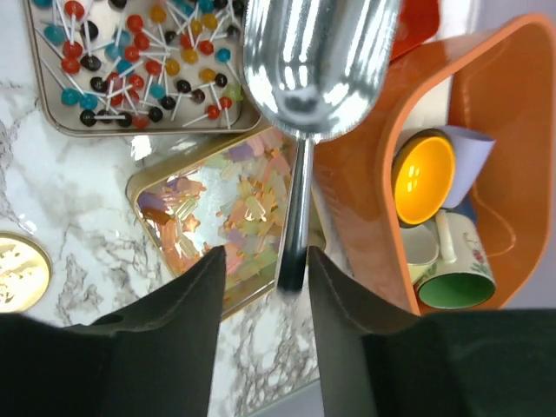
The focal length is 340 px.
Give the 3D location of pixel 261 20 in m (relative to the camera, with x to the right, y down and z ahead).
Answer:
(-0.007, -0.073, 0.131)

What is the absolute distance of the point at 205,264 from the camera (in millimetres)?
120

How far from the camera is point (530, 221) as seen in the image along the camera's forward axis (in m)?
0.507

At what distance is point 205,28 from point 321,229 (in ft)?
0.853

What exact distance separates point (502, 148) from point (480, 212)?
12.6cm

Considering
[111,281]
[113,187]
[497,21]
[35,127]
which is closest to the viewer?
[35,127]

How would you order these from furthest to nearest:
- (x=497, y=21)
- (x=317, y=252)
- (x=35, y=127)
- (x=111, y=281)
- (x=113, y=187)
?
(x=497, y=21), (x=111, y=281), (x=113, y=187), (x=35, y=127), (x=317, y=252)

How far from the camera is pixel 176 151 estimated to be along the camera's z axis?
36.4 centimetres

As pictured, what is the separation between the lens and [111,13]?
0.299 meters

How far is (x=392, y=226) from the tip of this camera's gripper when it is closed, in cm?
20.0

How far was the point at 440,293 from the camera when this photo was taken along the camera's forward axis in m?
0.504

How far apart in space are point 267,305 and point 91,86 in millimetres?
345

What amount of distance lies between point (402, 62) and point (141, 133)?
0.961 ft

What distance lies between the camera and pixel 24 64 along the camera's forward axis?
0.923 ft

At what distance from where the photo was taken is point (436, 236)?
1.480ft

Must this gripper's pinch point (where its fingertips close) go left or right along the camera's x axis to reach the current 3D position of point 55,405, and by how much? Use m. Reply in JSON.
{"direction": "left", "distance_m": 0.022}

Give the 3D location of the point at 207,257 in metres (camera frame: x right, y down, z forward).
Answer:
(-0.028, 0.018, 0.129)

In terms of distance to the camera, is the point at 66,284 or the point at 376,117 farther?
the point at 66,284

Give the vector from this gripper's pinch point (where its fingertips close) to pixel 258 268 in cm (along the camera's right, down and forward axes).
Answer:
(-2.2, 5.5, 29.4)

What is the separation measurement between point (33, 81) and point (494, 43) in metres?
0.411

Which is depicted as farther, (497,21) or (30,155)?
(497,21)

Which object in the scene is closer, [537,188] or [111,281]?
[111,281]

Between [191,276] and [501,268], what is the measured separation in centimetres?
57.4

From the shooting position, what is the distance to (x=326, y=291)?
0.096 metres

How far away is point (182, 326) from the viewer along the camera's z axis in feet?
0.266

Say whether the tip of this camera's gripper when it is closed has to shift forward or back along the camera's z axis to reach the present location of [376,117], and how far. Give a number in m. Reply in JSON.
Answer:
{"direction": "forward", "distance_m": 0.157}

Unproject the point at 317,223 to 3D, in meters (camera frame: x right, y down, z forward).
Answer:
(0.047, 0.017, 0.432)
